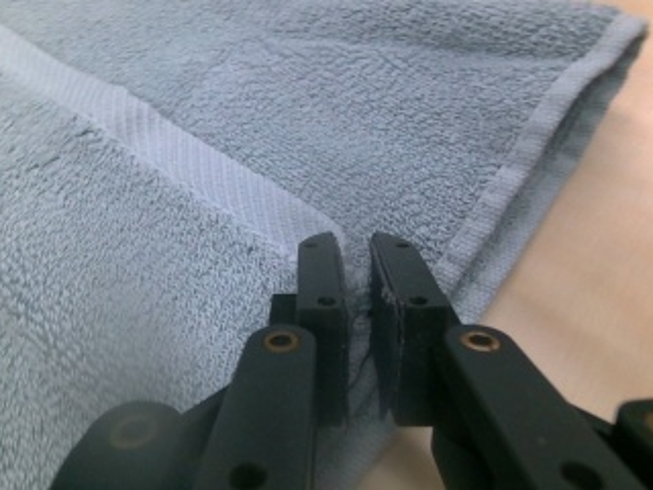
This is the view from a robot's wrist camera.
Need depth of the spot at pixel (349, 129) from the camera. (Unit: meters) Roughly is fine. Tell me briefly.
The z-distance from the camera to the spot at pixel (349, 129) is 0.13m.
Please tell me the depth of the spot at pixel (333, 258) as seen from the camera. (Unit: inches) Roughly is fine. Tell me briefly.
From the lens, the spot at pixel (333, 258) is about 4in away.
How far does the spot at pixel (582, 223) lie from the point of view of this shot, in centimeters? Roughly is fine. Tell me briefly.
From the lens, the spot at pixel (582, 223) is about 12cm away.
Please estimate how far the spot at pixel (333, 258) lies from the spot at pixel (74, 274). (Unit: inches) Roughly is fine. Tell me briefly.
The spot at pixel (333, 258) and the spot at pixel (74, 274) sit about 3in from each other.
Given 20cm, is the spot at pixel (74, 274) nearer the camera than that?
Yes.
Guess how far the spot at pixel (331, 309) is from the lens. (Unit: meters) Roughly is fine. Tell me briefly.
The z-distance from the camera to the spot at pixel (331, 309) is 0.07m.
